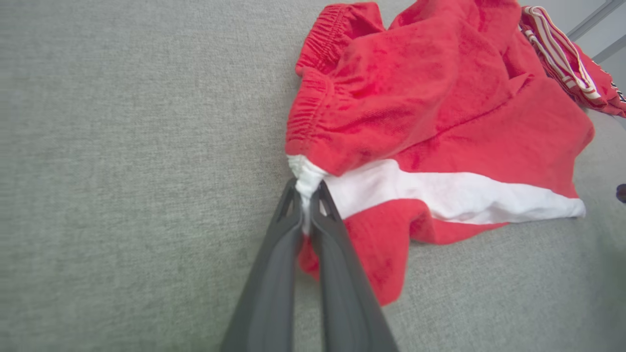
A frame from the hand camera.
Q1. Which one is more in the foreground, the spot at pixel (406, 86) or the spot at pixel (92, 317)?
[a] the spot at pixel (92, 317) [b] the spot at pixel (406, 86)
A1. [a] the spot at pixel (92, 317)

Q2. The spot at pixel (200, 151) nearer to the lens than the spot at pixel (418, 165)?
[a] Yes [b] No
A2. [a] Yes

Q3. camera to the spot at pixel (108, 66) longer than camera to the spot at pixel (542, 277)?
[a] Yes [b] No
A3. [b] No

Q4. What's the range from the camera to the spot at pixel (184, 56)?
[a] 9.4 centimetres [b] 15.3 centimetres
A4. [b] 15.3 centimetres

